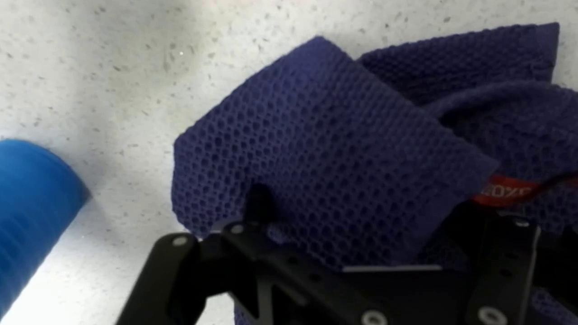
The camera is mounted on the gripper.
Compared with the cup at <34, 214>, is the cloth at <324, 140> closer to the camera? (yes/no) Yes
